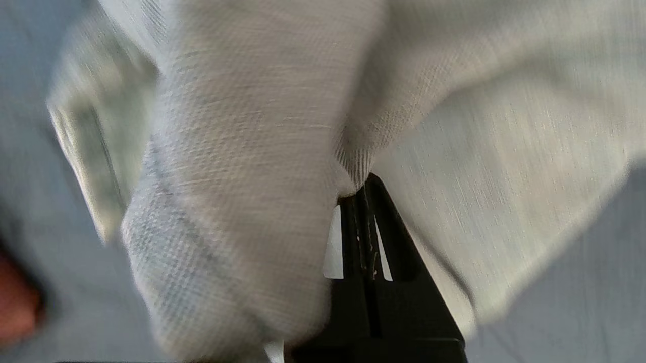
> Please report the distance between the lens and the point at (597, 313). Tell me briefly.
Relative to the camera, the point at (597, 313) sits at a depth of 8.2 in.
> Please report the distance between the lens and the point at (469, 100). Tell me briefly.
Relative to the camera, the point at (469, 100) sits at a depth of 7.1 in.
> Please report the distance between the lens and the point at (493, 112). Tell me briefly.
Relative to the camera, the point at (493, 112) sits at a depth of 7.2 in.
